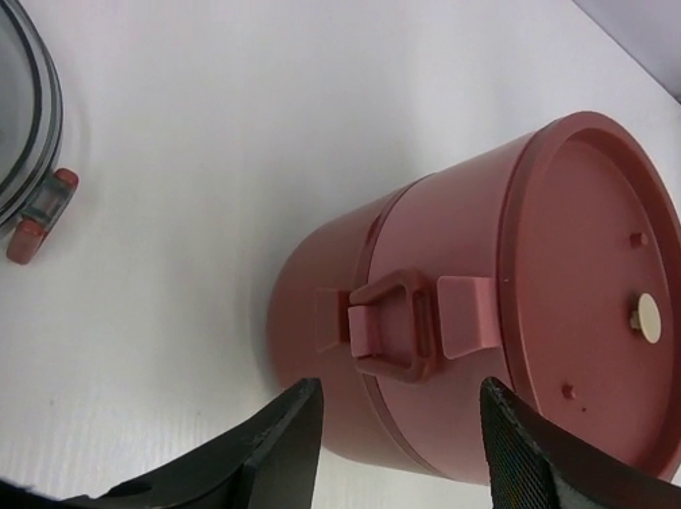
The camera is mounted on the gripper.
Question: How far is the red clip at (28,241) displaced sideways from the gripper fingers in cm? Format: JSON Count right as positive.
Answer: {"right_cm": -13.6}

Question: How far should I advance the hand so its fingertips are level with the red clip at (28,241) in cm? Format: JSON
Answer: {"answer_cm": 6.4}

